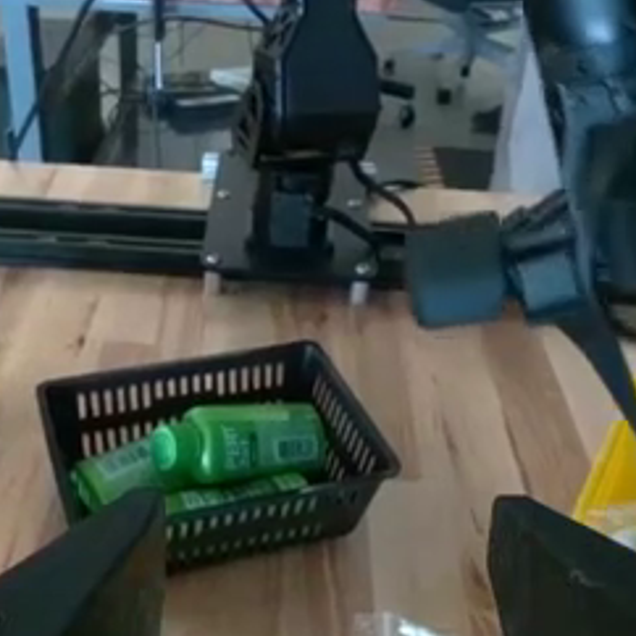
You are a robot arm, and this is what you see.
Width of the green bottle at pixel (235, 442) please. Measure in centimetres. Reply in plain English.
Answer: 3.7 cm
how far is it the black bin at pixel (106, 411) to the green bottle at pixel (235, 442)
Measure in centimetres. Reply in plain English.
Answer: approx 7.6 cm
